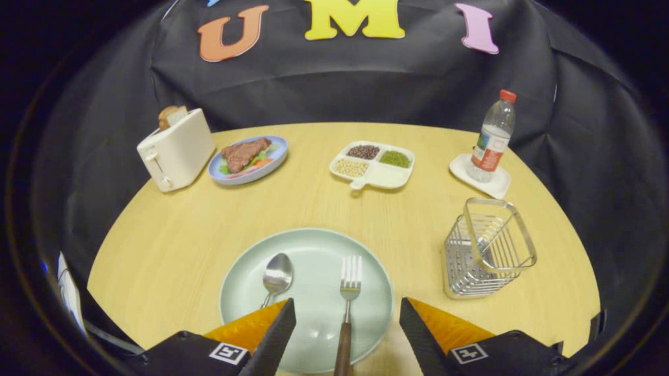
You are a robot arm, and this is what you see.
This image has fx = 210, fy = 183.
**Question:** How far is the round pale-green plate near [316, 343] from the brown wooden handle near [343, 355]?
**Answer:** Around 42 mm, point to point.

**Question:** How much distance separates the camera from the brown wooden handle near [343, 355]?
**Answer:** Estimated at 133 mm.

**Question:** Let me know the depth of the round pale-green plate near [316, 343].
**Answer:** About 162 mm from the camera.

